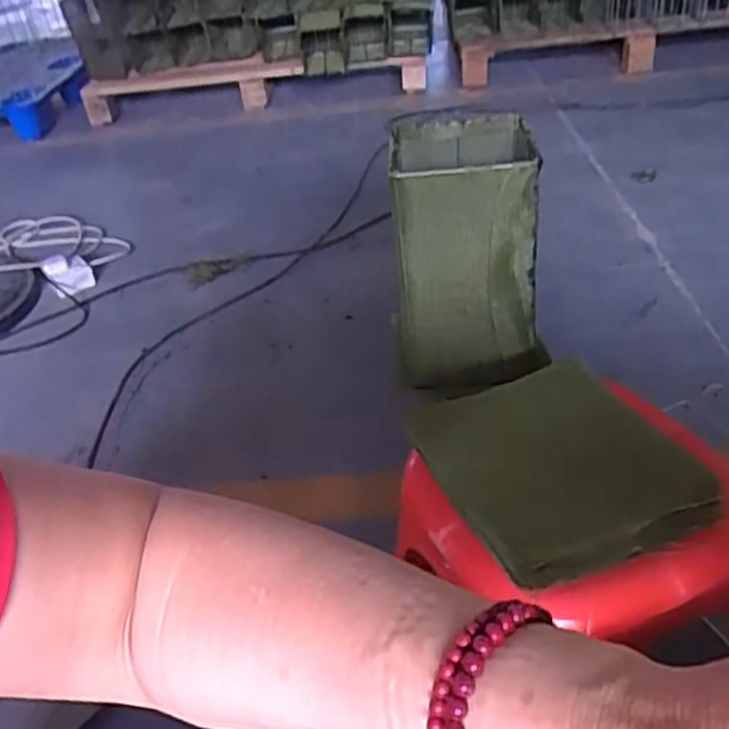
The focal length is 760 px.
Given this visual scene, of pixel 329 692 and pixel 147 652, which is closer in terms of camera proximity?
pixel 329 692

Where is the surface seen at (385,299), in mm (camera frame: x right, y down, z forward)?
(39, -120, 1411)

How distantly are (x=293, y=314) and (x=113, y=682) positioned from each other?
3.929ft

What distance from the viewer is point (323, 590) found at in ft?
0.828

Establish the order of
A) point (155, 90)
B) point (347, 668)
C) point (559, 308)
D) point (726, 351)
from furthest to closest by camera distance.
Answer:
point (155, 90), point (559, 308), point (726, 351), point (347, 668)

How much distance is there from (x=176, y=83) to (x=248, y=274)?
4.562ft

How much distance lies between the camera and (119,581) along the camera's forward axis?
283 millimetres

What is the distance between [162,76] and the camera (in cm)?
269.0

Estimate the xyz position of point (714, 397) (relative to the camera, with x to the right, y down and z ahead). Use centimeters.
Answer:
(53.9, 5.1, 117.2)

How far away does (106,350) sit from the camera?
143.9 centimetres

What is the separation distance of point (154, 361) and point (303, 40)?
163.4cm

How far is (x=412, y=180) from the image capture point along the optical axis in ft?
2.321

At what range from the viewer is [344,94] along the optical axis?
2.658m

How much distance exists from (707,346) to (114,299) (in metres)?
1.160

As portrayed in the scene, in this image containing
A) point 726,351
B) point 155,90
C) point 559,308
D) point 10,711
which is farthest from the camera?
point 155,90

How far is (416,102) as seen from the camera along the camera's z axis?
8.930 feet

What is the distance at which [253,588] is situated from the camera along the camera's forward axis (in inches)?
10.48

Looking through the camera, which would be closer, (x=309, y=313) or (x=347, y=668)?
(x=347, y=668)

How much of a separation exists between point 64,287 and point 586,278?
108.1cm

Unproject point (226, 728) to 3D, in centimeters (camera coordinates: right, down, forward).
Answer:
(-5.1, 13.4, 28.1)

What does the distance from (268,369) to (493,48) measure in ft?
5.201

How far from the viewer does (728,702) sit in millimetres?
173

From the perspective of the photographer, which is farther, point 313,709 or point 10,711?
point 10,711
